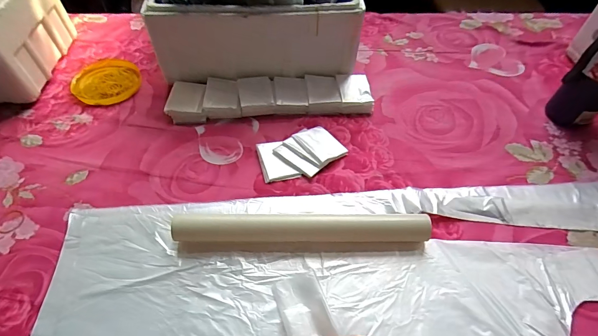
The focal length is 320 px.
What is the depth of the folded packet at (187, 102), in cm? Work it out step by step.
Opposite edges: (164, 107), (202, 107)
Physical span ≈ 7.4 cm
Span in the image = 202 - 164 = 38 px
Depth = focal length · physical span / span in the image = 320 · 7.4 / 38 = 62.3 cm
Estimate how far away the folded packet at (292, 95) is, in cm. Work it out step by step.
Opposite edges: (290, 77), (290, 114)
Physical span ≈ 7.3 cm
Span in the image = 114 - 77 = 37 px
Depth = focal length · physical span / span in the image = 320 · 7.3 / 37 = 63.1 cm
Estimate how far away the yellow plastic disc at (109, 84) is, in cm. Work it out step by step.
Opposite edges: (70, 82), (141, 82)
Physical span ≈ 15.0 cm
Span in the image = 141 - 70 = 71 px
Depth = focal length · physical span / span in the image = 320 · 15.0 / 71 = 67.6 cm
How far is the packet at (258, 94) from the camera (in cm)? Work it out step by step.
Opposite edges: (253, 77), (259, 115)
Physical span ≈ 7.7 cm
Span in the image = √((259 - 253)² + (115 - 77)²) = 38 px
Depth = focal length · physical span / span in the image = 320 · 7.7 / 38 = 64.8 cm
